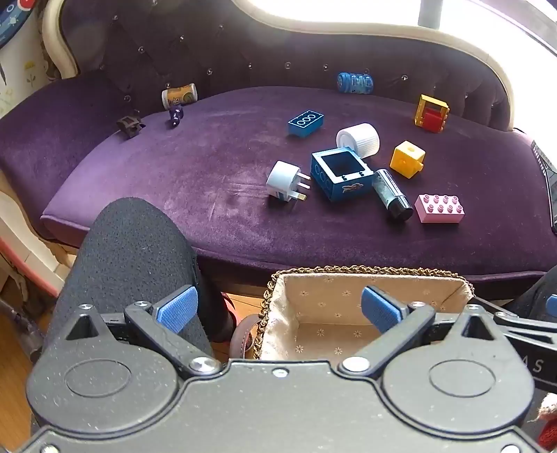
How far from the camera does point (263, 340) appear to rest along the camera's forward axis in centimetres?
21.4

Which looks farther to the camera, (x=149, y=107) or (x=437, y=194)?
(x=149, y=107)

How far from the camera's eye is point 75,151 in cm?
39.7

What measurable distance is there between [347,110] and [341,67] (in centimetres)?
17.5

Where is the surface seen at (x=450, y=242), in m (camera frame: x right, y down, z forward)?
(0.209, 0.018, 0.274)

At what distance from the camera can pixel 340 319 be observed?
29.7 cm

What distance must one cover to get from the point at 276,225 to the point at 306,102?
1.087ft

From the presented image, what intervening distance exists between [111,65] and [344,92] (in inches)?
22.36

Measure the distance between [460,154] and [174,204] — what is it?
1.610ft

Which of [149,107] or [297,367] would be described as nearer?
[297,367]

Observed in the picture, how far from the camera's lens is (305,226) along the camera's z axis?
0.963 feet

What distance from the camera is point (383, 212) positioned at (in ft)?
0.994

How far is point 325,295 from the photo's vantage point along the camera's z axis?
26.9 centimetres

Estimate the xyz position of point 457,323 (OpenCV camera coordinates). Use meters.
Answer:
(0.063, 0.034, 0.073)

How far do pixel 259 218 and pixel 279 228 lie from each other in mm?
27

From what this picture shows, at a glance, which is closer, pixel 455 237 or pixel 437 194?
pixel 455 237

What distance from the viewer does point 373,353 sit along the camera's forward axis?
65 millimetres

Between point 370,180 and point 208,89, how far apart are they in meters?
0.501

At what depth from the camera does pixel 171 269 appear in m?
0.166

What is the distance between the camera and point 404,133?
426 mm

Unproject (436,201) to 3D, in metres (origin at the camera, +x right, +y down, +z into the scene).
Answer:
(0.194, -0.033, 0.285)

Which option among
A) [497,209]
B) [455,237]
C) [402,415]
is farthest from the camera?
[497,209]

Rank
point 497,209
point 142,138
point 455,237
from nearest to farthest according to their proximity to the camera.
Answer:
point 455,237, point 497,209, point 142,138
